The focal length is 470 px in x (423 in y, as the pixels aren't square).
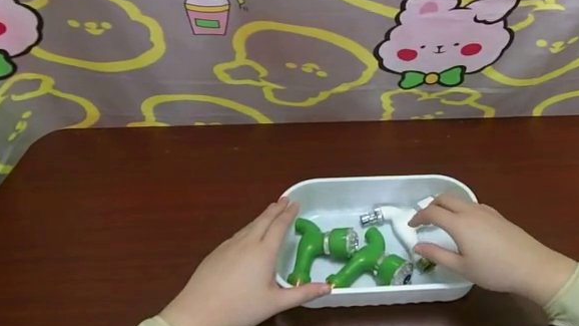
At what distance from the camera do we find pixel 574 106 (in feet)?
2.368

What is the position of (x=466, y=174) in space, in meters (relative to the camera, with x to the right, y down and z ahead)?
(0.255, 0.022, 0.666)

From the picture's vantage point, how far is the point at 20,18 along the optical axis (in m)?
0.661

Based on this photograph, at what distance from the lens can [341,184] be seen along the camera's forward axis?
63.2 centimetres

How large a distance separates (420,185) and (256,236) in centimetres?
23.2

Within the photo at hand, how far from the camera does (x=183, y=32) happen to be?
65.2 centimetres

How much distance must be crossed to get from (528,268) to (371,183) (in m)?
0.258

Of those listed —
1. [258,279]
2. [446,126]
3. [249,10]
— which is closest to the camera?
[258,279]

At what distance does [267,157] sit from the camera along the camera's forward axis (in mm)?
744

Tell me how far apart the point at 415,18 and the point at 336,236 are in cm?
31.8

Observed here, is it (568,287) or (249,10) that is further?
(249,10)

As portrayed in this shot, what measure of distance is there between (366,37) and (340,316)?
379 mm

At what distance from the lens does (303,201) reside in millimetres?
622

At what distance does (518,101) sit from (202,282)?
54.7 centimetres

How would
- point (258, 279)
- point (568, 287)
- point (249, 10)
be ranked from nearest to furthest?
point (568, 287) → point (258, 279) → point (249, 10)

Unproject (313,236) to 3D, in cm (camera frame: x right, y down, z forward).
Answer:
(3.1, 9.9, 60.8)

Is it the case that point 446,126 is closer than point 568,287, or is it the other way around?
point 568,287

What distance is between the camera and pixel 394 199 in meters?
0.642

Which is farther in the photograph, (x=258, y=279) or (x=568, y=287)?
(x=258, y=279)

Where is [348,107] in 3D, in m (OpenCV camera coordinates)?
(0.093, -0.097, 0.749)

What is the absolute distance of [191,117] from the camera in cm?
80.5

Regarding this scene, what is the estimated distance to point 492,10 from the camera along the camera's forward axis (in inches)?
21.84

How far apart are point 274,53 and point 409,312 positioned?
40.5 cm
